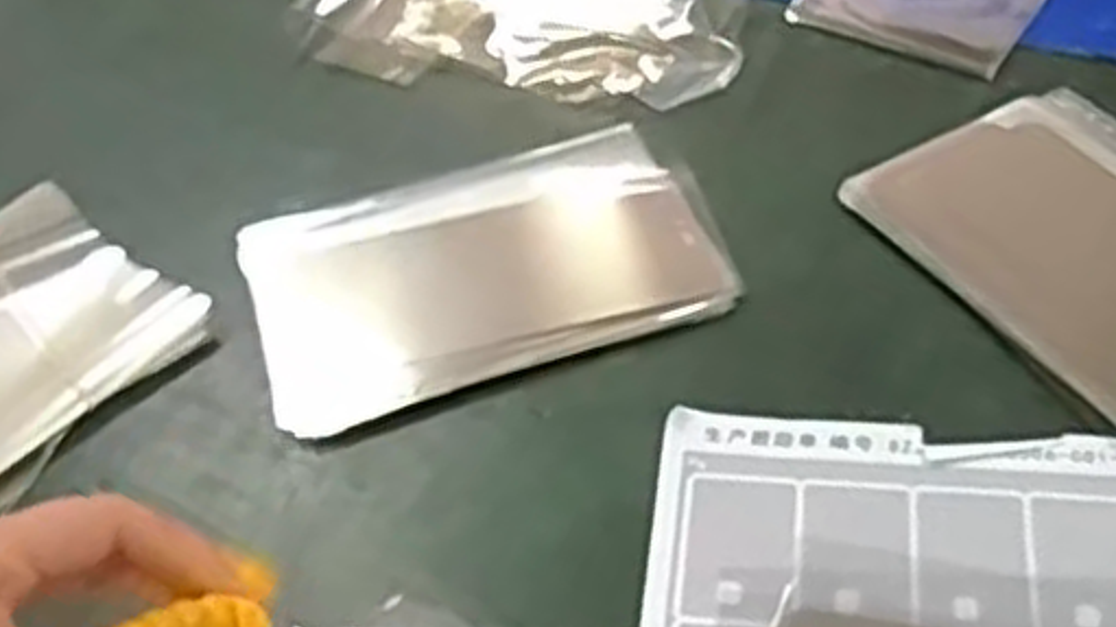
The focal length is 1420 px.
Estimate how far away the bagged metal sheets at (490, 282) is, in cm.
54.7
